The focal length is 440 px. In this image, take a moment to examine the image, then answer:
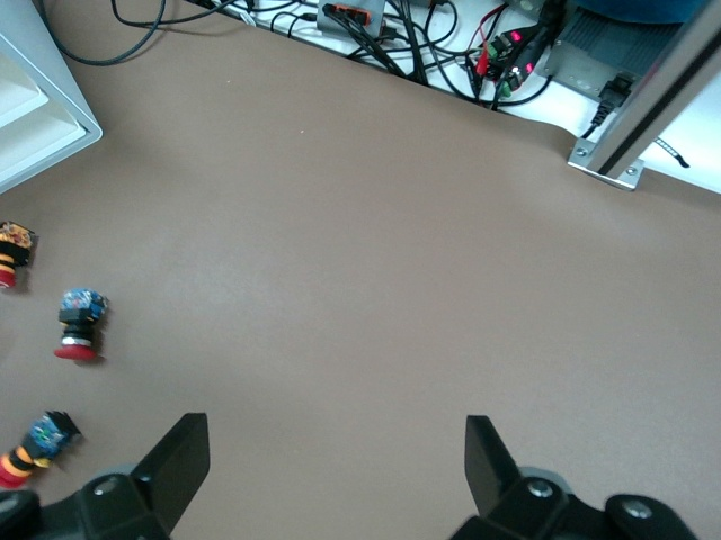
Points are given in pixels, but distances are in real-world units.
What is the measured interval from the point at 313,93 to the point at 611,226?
407 mm

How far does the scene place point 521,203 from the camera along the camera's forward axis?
51.4 cm

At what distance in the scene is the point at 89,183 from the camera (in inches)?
22.47

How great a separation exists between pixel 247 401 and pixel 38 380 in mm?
248

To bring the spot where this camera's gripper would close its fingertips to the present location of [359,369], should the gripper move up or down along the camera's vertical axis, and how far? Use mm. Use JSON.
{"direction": "down", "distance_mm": 40}

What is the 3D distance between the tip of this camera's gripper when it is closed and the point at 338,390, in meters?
0.311

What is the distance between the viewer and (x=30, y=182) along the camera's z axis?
0.579 m

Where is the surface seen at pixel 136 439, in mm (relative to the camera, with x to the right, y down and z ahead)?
(-246, 178, 469)

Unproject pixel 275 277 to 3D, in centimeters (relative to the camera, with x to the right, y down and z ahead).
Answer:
(-10.4, 0.3, 51.2)

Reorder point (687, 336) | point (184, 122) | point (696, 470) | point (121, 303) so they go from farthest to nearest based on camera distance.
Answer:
1. point (184, 122)
2. point (121, 303)
3. point (687, 336)
4. point (696, 470)

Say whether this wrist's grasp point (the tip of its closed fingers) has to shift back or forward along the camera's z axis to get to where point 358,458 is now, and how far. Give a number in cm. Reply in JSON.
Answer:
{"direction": "forward", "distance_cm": 28.2}

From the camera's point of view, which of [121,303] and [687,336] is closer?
[687,336]

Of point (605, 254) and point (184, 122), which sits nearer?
point (605, 254)

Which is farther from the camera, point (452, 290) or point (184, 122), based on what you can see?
point (184, 122)

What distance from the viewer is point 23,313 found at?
0.523m

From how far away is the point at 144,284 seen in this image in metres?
0.522

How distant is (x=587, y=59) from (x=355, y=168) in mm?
306

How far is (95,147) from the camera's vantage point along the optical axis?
58.6 centimetres

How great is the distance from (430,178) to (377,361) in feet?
0.755

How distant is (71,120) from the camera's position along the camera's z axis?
0.554m

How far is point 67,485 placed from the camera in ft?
1.507

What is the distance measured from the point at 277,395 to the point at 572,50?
0.530m

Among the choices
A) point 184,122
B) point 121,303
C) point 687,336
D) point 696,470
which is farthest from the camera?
point 184,122

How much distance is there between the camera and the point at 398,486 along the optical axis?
0.436 meters

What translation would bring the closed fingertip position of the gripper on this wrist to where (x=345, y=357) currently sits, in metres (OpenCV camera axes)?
(-0.010, 0.028, 0.314)

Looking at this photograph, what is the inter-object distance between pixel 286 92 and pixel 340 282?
280 mm

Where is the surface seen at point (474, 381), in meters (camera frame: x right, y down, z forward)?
(0.117, 0.113, 0.460)
